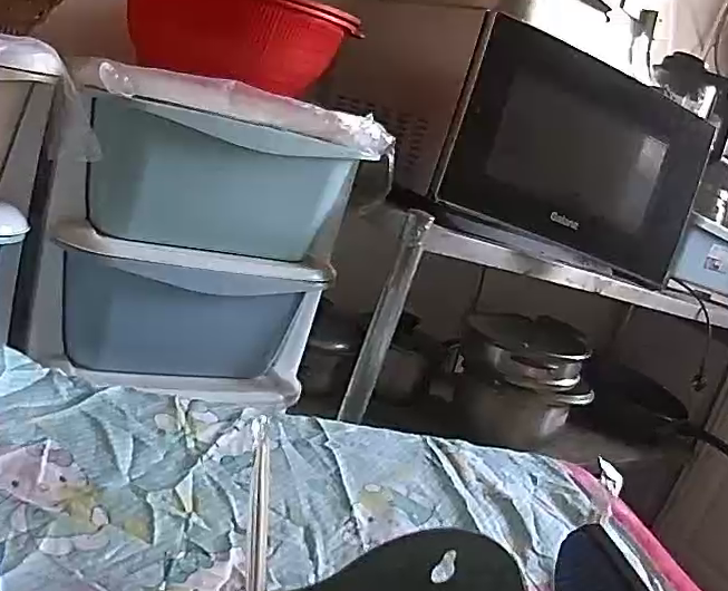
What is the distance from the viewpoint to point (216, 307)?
0.753 meters

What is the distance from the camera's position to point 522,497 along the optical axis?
671 mm

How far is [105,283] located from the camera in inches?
27.09

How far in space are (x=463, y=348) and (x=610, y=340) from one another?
83.3 centimetres

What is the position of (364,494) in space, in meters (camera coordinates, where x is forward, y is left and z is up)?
(0.588, -0.002, -0.174)

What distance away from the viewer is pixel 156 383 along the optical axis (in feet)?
2.480

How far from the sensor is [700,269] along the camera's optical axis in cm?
138.6

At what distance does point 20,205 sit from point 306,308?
368mm

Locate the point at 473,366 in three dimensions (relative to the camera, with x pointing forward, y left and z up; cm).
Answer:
(115.0, -18.6, -11.7)

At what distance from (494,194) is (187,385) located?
0.446m

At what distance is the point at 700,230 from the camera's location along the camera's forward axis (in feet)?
4.341

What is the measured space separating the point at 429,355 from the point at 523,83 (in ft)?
1.829

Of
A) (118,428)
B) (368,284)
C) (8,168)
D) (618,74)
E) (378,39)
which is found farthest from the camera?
(368,284)

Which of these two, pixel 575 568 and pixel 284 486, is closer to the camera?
pixel 575 568

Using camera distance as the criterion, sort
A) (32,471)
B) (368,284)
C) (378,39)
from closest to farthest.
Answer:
(32,471), (378,39), (368,284)

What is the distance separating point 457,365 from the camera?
119.8 cm

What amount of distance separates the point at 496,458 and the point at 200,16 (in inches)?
22.99

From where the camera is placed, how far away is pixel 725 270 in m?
1.451

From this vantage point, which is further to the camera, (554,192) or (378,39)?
(378,39)

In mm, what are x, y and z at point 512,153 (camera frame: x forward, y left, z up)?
(850, -190, 181)

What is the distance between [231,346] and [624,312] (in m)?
1.353

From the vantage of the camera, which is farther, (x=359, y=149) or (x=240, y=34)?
(x=359, y=149)

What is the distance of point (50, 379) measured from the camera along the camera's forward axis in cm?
58.5
